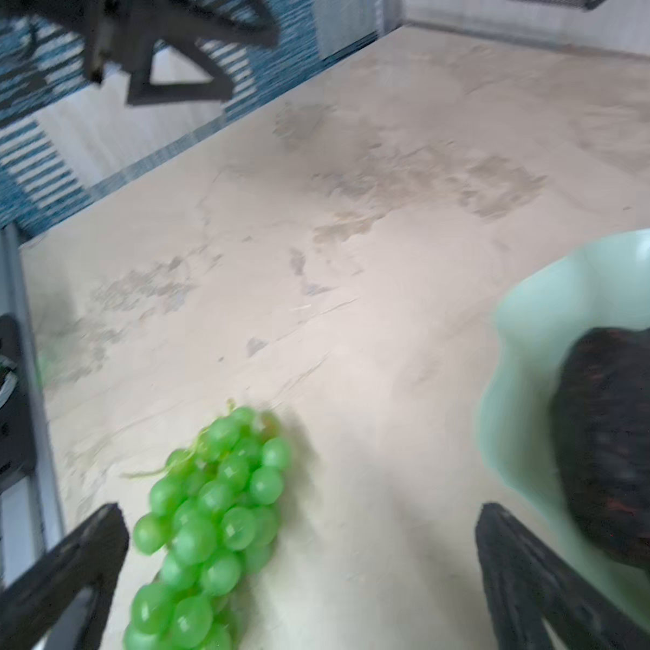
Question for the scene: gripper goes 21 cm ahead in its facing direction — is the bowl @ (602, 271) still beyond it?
No.

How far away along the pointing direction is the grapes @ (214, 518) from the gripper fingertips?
That'd be 6.2 cm.

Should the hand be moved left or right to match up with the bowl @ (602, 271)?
Right, as far as I can tell.

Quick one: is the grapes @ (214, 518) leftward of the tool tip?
Yes.

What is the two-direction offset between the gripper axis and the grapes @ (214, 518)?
Shift 4.2 cm to the left and 7.9 cm down.

